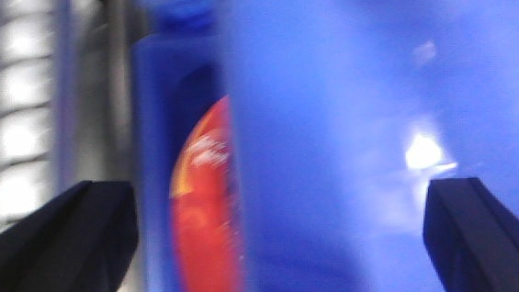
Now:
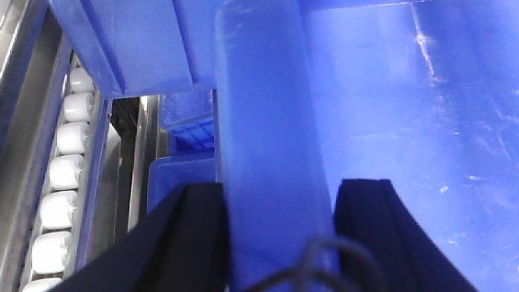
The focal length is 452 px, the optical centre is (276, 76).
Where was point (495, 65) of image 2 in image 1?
out of view
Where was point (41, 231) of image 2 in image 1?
[4, 167]
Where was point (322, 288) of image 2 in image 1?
moved
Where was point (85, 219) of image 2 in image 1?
[61, 147]
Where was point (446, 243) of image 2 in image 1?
out of view
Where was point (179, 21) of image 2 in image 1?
out of view
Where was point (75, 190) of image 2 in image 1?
[42, 108]
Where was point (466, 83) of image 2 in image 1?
out of view
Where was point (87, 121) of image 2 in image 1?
[45, 12]
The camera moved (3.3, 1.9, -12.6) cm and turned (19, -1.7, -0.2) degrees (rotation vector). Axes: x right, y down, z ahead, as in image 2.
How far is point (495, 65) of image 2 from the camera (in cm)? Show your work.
Same point in image 1: out of view, so can't triangulate
Estimated depth ≈ 30.3 cm
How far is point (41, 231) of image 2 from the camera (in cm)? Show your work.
Same point in image 1: (4, 167)
Lens distortion: small
Corrected for the turn = (4, 167) rotated by (-19, 1.7, 0.2) degrees = (-13, 336)
Disparity in y = 336 - 231 = 105 px
Pixels from centre = 336 - 76 = 260 px
Depth = (focal length * move down - pixels from centre * move ahead) / disparity = (452 * 1.9 - 260 * (-12.6)) / 105 = (858.8 - (-3276)) / 105 = 4134.8 / 105 = 39.4 cm
